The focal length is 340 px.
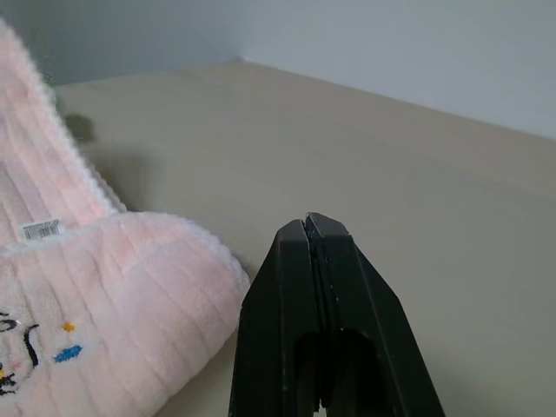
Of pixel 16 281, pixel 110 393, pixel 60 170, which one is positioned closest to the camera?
pixel 110 393

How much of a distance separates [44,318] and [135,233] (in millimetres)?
56

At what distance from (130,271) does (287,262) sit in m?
0.12

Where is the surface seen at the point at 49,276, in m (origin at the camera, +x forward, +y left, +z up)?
(0.169, 0.112, -0.034)

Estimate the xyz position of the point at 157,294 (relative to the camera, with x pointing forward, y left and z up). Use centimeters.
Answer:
(15.0, 5.1, -3.8)

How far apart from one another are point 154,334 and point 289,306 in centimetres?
9.7

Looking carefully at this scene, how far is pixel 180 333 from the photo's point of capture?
0.451 feet

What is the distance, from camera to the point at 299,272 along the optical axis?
68 mm

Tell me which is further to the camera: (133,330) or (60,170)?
(60,170)

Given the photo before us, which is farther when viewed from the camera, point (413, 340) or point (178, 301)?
point (178, 301)

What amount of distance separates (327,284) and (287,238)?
16mm

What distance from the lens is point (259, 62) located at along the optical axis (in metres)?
0.82

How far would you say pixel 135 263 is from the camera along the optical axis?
0.17 m

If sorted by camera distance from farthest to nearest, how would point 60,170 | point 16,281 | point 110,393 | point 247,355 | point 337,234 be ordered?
point 60,170 → point 16,281 → point 110,393 → point 337,234 → point 247,355

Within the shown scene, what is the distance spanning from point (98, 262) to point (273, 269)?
5.46 inches

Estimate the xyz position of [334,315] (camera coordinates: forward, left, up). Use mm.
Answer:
(60, -11, -19)

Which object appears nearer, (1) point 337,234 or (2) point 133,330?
(1) point 337,234

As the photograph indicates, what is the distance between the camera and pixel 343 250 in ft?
0.23

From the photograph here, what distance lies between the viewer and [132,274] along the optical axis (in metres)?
0.16

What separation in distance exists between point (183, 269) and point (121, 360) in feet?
0.15

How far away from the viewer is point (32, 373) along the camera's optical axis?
13.4 cm

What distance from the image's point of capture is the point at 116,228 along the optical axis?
18.9cm

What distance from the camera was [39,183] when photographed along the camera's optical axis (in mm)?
239
